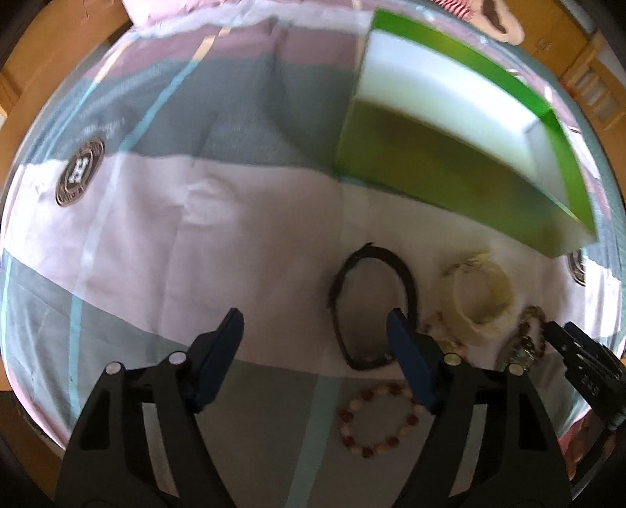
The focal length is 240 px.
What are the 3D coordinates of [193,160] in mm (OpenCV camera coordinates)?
(-91, -67, 157)

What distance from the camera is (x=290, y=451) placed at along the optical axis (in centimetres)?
11.3

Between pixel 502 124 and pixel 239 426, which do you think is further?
pixel 502 124

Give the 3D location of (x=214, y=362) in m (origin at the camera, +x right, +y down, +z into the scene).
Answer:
(-0.036, 0.041, 0.075)

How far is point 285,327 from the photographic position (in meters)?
0.136

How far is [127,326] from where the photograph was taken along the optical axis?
0.123 meters

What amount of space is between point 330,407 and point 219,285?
0.102 m

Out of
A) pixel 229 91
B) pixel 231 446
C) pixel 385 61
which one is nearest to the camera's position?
pixel 231 446

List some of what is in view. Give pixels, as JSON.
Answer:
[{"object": "dark band", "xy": [372, 309]}]

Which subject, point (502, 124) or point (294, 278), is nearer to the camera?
point (294, 278)

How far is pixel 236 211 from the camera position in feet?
0.492

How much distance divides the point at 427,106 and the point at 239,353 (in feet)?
0.902

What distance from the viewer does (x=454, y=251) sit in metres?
0.158

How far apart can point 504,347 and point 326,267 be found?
16.9 centimetres

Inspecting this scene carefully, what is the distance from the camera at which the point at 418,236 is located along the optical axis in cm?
15.8

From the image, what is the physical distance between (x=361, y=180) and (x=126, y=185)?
18.7 centimetres

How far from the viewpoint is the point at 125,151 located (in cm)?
15.5

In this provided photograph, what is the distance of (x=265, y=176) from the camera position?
0.158 meters
